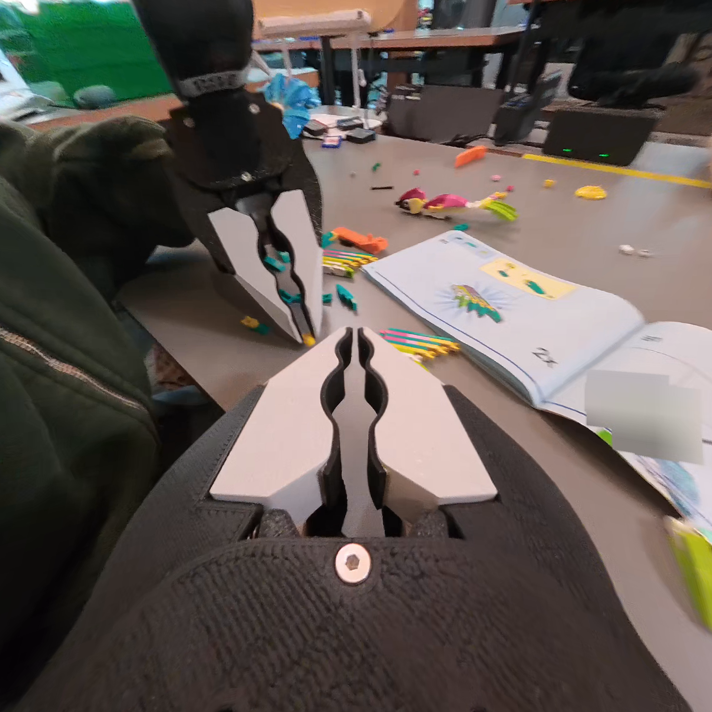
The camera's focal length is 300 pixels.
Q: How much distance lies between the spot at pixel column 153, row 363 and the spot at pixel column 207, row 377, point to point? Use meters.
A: ~0.386 m.
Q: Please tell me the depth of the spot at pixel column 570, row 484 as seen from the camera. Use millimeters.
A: ~156 mm.
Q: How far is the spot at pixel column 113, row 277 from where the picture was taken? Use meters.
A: ~0.290 m.
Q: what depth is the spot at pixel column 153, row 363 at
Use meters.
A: ~0.517 m.
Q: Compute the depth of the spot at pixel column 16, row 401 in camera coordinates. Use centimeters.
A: ~14.1 cm.
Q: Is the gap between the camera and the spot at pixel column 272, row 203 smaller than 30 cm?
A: Yes.
